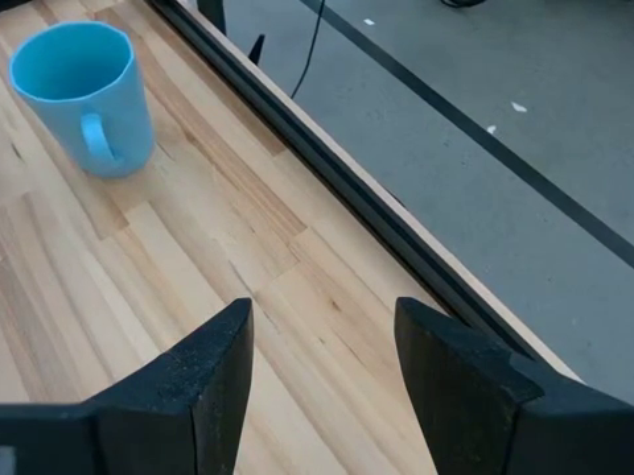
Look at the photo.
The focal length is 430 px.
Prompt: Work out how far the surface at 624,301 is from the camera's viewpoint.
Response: 52.6 in

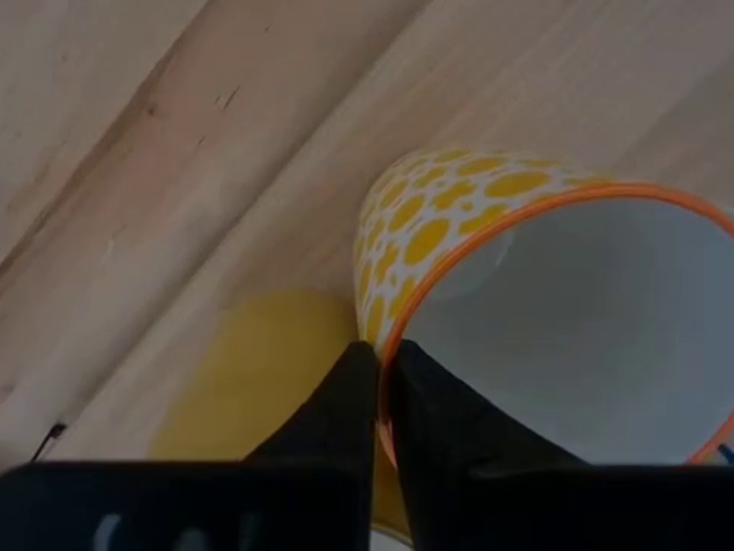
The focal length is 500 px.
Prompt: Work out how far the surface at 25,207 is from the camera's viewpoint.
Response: 9.0 in

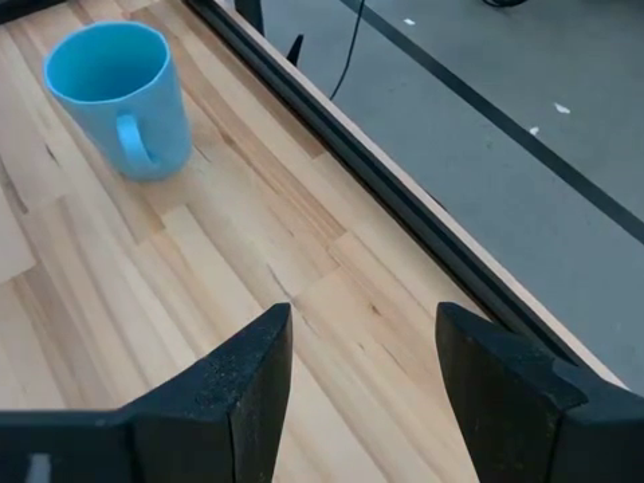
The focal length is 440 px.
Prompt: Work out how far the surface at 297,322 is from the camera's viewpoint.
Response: 12.7 in

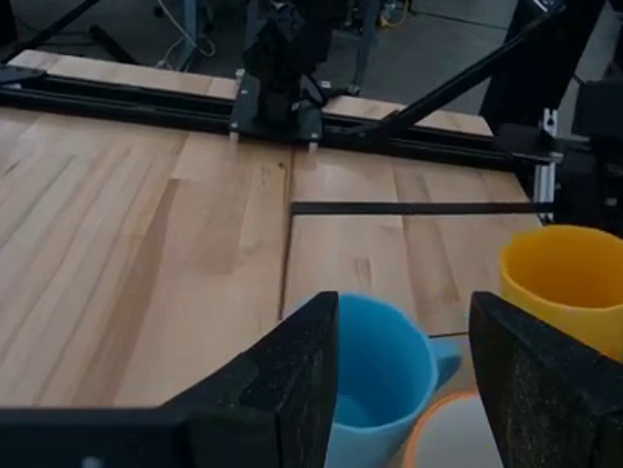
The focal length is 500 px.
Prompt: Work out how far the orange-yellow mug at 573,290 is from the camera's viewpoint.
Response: 12.8 in

